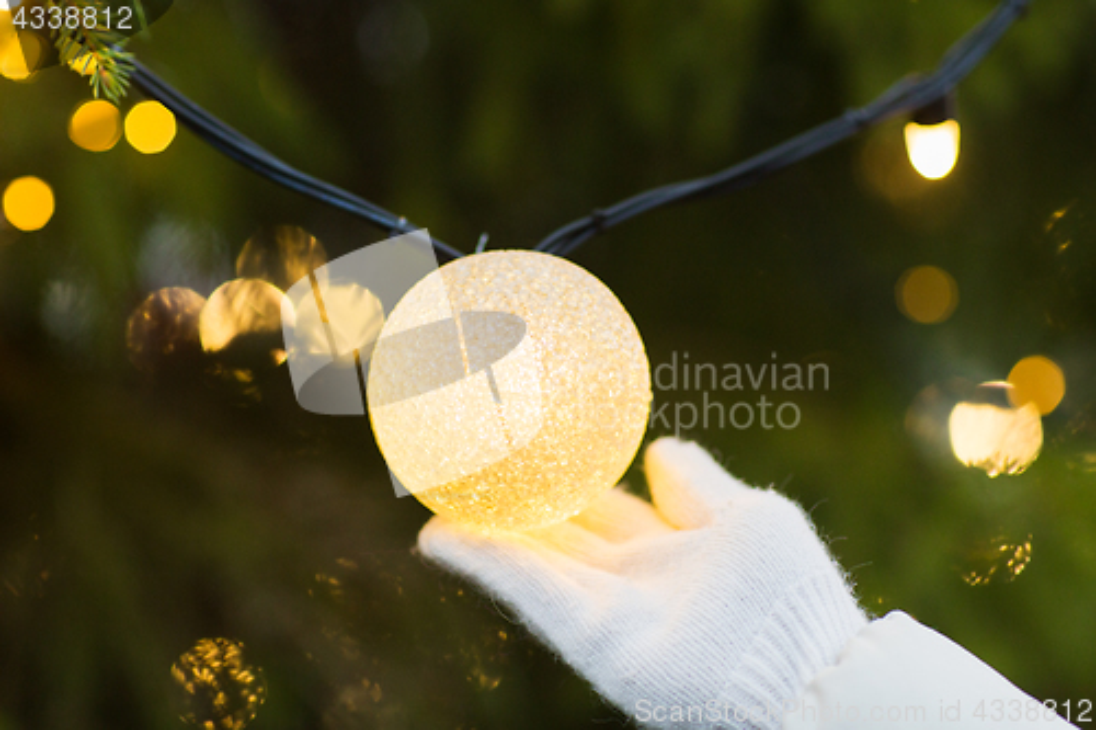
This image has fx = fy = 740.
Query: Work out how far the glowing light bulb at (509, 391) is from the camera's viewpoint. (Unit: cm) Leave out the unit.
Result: 24.2
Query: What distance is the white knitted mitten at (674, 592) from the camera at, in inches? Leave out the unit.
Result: 11.2
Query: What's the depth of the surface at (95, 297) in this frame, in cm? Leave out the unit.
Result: 34.8
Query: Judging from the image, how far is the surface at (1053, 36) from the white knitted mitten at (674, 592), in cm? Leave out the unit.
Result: 36.5
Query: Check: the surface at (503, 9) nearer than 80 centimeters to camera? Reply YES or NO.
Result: YES
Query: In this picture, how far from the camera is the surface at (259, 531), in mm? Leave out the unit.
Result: 365
